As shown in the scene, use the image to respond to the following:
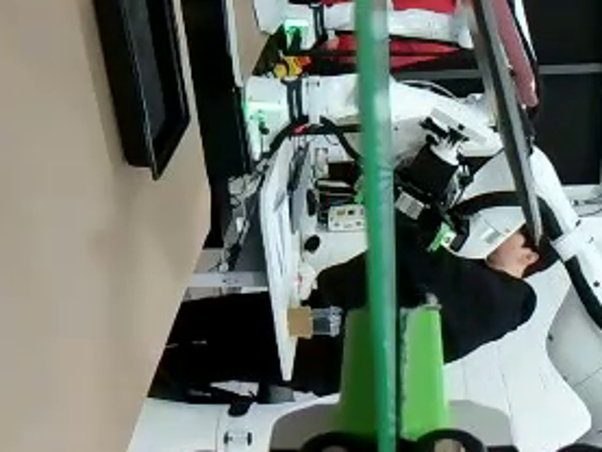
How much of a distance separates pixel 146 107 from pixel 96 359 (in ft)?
0.795

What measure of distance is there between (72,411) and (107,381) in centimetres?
7.2

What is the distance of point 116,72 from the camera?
65.8 centimetres

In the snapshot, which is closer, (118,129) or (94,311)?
(94,311)

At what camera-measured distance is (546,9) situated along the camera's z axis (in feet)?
15.397

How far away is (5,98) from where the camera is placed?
475 millimetres

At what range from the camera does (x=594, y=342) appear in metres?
0.972

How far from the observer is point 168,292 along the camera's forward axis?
0.820 m

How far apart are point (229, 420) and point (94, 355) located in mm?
402

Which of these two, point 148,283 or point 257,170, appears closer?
point 148,283

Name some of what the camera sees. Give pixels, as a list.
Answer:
- PCB [368, 42]

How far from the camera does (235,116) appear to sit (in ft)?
6.206

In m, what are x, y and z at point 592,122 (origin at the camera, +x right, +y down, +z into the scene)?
(1.971, -0.684, 5.060)

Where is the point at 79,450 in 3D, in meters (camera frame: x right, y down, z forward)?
(-0.169, 0.170, 0.565)

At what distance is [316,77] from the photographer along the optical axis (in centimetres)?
194.2

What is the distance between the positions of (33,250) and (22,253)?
0.052 feet

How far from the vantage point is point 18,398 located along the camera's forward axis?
0.477 m

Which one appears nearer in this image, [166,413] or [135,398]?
[135,398]
